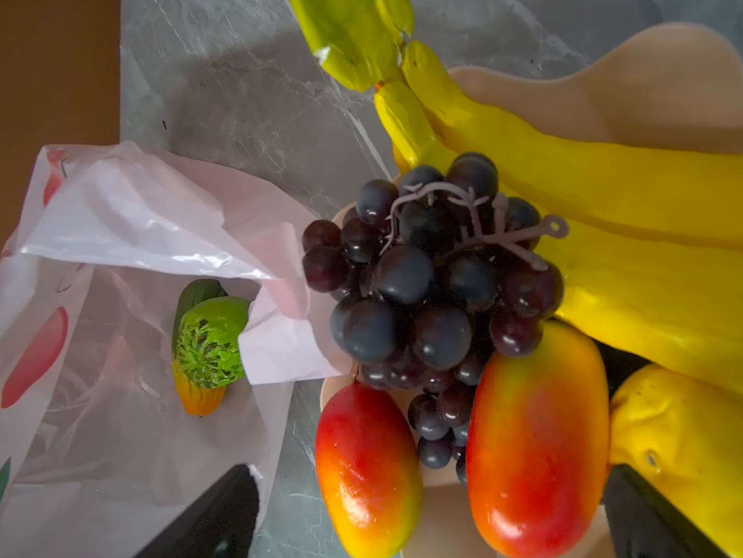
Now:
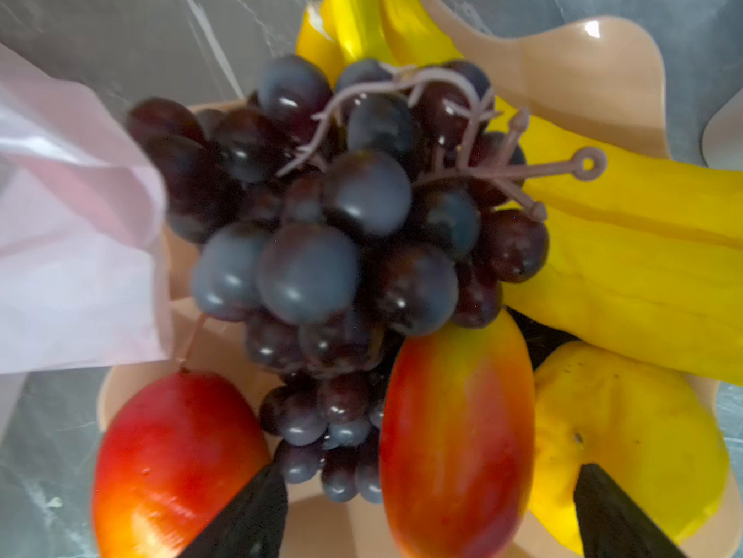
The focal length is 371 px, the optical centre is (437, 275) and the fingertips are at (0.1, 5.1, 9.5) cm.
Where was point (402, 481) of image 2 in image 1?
[474, 475]
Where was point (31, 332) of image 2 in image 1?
[276, 362]
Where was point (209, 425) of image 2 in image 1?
[369, 420]
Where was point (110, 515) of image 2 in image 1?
[322, 470]
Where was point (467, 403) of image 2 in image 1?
[515, 419]
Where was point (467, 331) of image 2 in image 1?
[517, 358]
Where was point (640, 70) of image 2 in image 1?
[710, 67]
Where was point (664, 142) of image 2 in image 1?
out of view
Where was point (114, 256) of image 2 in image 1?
[297, 323]
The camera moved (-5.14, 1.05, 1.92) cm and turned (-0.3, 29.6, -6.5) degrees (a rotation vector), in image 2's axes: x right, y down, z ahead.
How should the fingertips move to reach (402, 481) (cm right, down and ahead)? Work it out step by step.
In image 1: (474, 475)
Lens distortion: small
Corrected for the turn = (474, 475) rotated by (0.3, -29.6, 6.5) degrees = (246, 485)
Parallax in x = 246 - 402 = -156 px
Pixels from centre = 246 - 437 = -191 px
Depth = (focal length * move right - pixels from centre * move ahead) / parallax = (371 * (-5.14) - (-191) * 1.92) / (-156) = (-1906.94 - (-366.72)) / (-156) = -1540.22 / (-156) = 9.9 cm
Right of the camera: about -0.9 cm
Down from the camera: about 5.1 cm
Offset = (right, down, depth) - fingertips = (-0.9, 5.1, 9.9) - (0.1, 5.1, 9.5) = (-1.0, 0.0, 0.4) cm
Between the fingers? yes
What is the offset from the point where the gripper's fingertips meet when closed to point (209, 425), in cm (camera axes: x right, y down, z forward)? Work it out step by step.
In image 1: (369, 420)
Lens distortion: small
Corrected for the turn = (369, 420) rotated by (0.3, -29.6, 6.5) degrees = (103, 436)
Parallax in x = 103 - 209 = -106 px
Pixels from centre = 103 - 437 = -334 px
Depth = (focal length * move right - pixels from centre * move ahead) / parallax = (371 * (-5.14) - (-334) * 1.92) / (-106) = (-1906.94 - (-641.28)) / (-106) = -1265.66 / (-106) = 11.9 cm
Right of the camera: about -7.3 cm
Down from the camera: about 4.6 cm
Offset = (right, down, depth) - fingertips = (-7.3, 4.6, 11.9) - (0.1, 5.1, 9.5) = (-7.4, -0.5, 2.4) cm
Between the fingers? no
